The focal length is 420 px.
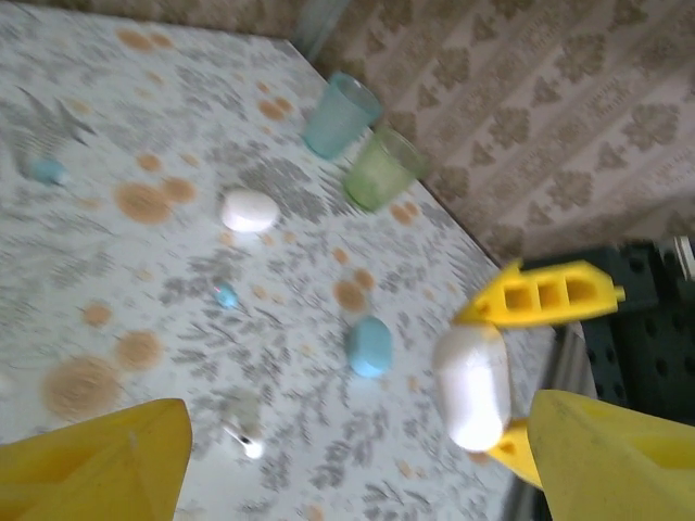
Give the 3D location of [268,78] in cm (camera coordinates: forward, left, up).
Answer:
(65.1, 12.7, 28.2)

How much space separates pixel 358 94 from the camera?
0.580m

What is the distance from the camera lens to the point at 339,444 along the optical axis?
345 millimetres

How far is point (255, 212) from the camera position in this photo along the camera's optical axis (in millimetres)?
416

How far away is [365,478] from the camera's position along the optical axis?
1.117 feet

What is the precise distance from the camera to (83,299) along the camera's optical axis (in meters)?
0.296

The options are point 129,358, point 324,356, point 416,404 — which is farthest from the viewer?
point 416,404

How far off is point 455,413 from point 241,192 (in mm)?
333

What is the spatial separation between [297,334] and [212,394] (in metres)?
0.099

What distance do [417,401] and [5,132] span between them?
43.3 centimetres

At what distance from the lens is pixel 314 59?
0.821 meters

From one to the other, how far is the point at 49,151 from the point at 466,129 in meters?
0.602

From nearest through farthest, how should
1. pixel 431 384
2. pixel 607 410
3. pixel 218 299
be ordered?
pixel 607 410
pixel 218 299
pixel 431 384

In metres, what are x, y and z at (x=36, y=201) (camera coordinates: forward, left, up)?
(0.319, 0.240, 0.046)

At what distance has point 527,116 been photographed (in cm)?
67.2

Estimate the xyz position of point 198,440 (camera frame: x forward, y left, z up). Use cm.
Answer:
(28.5, 10.4, -12.1)

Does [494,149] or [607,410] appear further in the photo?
[494,149]

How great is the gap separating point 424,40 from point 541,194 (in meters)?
0.328

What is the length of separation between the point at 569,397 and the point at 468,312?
0.301 feet

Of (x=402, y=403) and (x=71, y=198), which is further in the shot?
(x=402, y=403)

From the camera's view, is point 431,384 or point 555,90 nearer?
point 431,384

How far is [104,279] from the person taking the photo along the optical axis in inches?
12.36

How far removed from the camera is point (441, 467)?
0.392m
